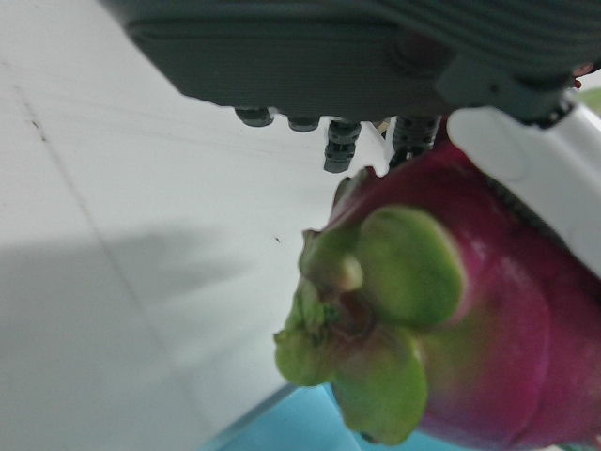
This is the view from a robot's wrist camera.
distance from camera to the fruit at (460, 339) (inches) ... 3.8
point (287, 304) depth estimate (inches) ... 15.9
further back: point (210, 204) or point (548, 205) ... point (210, 204)
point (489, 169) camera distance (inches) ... 3.5
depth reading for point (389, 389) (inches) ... 3.9
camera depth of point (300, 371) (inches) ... 4.4
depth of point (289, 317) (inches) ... 4.8
